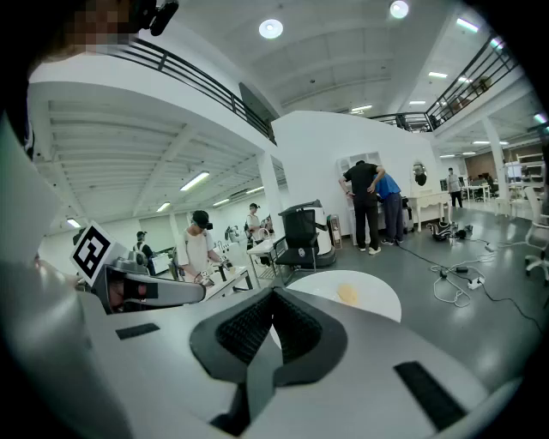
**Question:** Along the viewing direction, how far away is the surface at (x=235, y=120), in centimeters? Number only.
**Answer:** 173.1

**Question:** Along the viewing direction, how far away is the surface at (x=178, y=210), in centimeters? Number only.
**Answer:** 475.9

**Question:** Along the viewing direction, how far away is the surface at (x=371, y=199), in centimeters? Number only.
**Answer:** 172.3

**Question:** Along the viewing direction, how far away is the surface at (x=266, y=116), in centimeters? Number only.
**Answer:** 432.0

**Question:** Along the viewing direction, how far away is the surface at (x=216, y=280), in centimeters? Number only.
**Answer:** 125.6

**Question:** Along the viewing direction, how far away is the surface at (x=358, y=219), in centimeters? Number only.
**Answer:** 195.0

